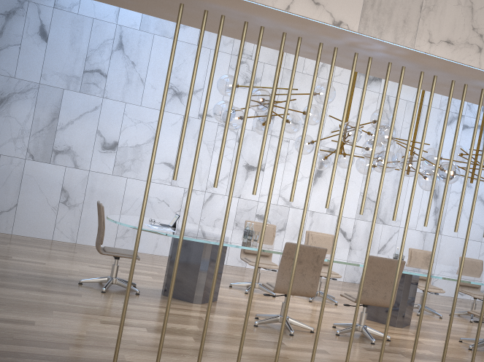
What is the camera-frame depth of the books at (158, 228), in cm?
748.3
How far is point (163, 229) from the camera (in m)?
7.377
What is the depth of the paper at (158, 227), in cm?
759.1
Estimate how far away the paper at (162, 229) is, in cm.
737.7
